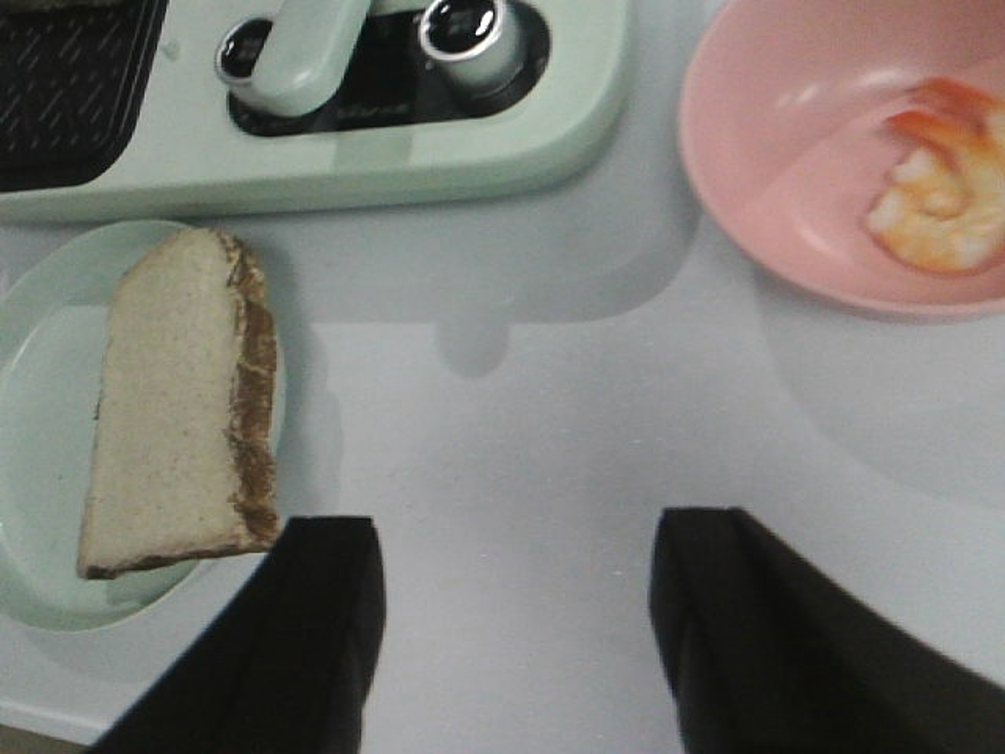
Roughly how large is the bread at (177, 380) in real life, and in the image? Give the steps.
Actual size: about 13.6 cm
Endpoints: (177, 234), (177, 560)
Apparent size = 560 - 234 = 326 px
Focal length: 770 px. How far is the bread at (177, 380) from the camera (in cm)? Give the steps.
Depth = focal length * actual size / apparent size = 770 * 13.6 / 326 = 32.1 cm
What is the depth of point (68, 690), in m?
0.332
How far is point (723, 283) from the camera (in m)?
0.294
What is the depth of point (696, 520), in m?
0.106
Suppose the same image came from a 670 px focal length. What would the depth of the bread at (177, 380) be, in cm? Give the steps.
Depth = focal length * actual size / apparent size = 670 * 13.6 / 326 = 28.0 cm
